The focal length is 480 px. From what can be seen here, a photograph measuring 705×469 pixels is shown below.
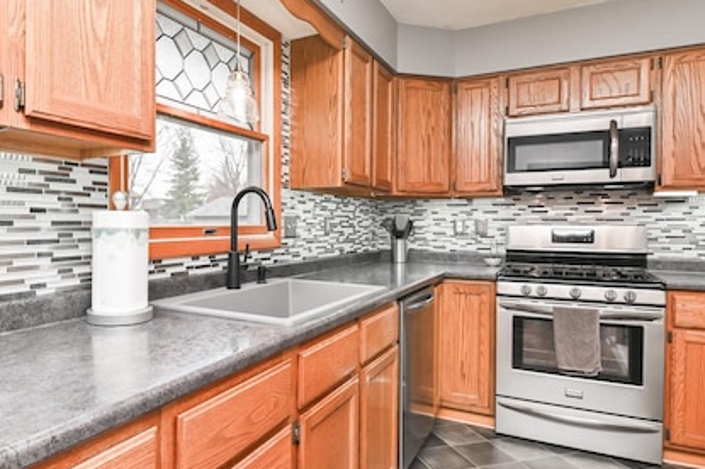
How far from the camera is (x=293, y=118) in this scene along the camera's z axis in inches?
99.3

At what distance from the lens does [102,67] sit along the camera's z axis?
40.2 inches

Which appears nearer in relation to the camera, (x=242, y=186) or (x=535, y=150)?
(x=242, y=186)

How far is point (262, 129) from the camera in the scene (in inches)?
91.9

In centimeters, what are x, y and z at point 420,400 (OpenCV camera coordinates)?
(32, 82, 247)

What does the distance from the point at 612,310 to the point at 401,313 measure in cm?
120

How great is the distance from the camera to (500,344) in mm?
2870

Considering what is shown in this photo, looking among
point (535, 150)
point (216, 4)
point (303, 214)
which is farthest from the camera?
point (535, 150)

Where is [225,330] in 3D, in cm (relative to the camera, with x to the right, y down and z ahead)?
(-34, 25, 124)

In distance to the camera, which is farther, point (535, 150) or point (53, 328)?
point (535, 150)

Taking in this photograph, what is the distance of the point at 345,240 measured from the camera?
314 centimetres

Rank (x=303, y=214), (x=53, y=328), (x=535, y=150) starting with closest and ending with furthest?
(x=53, y=328) < (x=303, y=214) < (x=535, y=150)

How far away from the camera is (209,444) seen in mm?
960

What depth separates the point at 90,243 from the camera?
4.56 ft

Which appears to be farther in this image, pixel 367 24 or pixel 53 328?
pixel 367 24

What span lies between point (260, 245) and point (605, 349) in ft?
6.12

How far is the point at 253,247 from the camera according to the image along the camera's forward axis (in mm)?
2140

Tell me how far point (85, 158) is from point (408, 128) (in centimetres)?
230

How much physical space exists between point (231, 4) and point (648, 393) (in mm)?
2715

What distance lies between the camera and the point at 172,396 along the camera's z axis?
32.8 inches

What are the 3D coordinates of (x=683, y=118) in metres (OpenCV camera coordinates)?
(1.80, -0.65, 2.96)

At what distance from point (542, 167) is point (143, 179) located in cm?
243

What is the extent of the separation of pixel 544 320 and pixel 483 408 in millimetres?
636
